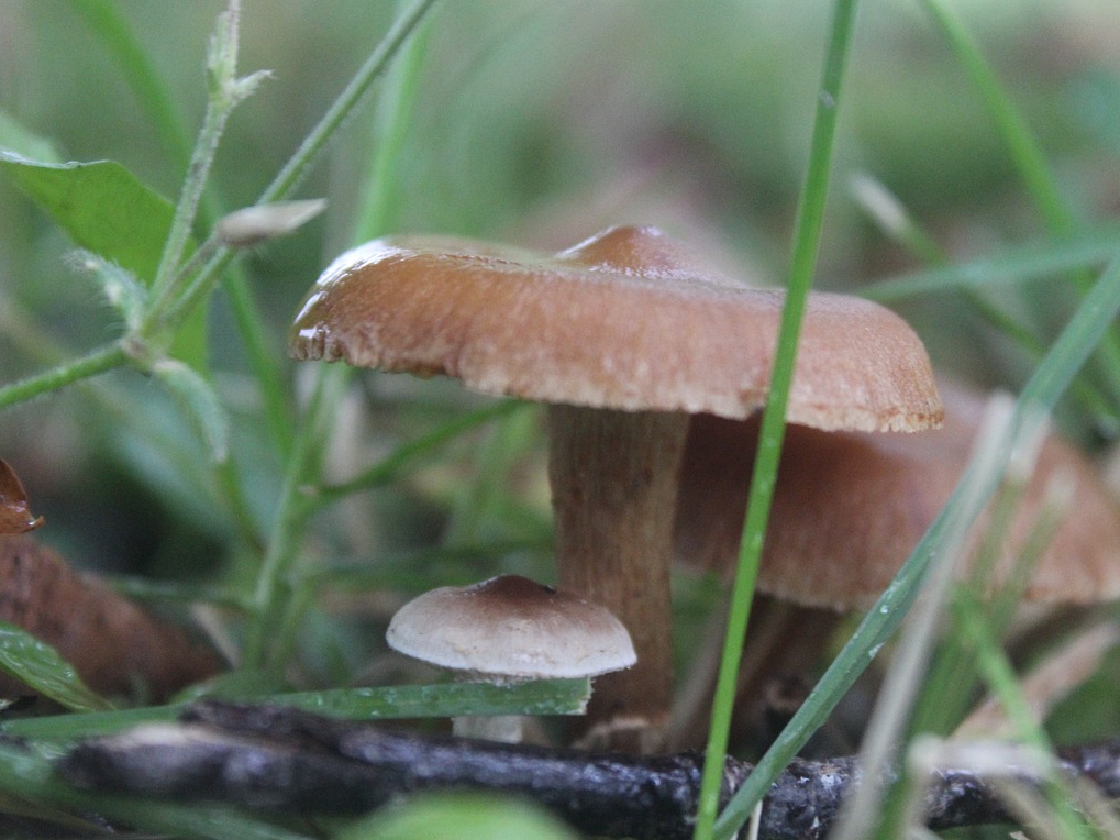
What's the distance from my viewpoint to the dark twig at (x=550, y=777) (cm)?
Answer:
10 centimeters, roughly.
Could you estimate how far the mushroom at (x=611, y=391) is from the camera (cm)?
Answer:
It's roughly 10 centimeters from the lens.
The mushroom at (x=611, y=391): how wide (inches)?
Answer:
2 inches wide.
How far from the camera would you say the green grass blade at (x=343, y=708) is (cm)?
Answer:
Its depth is about 11 centimeters.
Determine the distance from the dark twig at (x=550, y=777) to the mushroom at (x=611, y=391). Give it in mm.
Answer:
Around 26 millimeters, point to point.
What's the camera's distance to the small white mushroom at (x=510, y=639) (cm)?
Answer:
About 11 centimeters from the camera.
